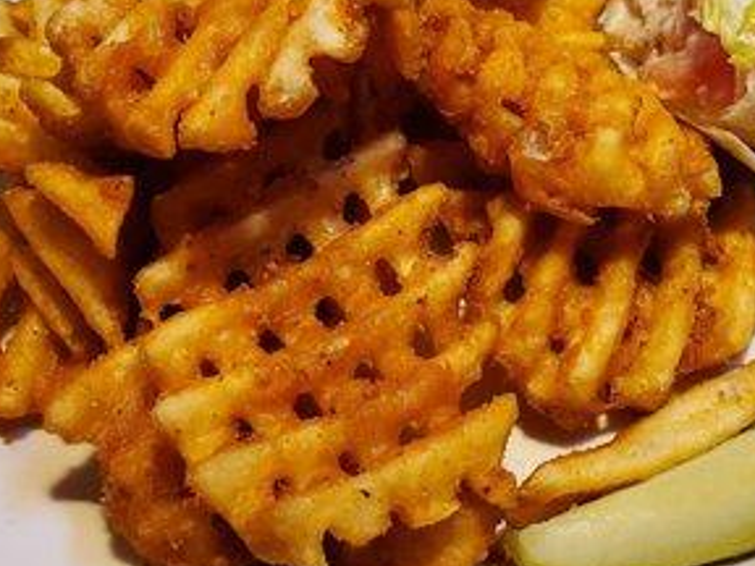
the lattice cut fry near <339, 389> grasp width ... 4.5cm
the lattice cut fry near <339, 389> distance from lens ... 32.4cm
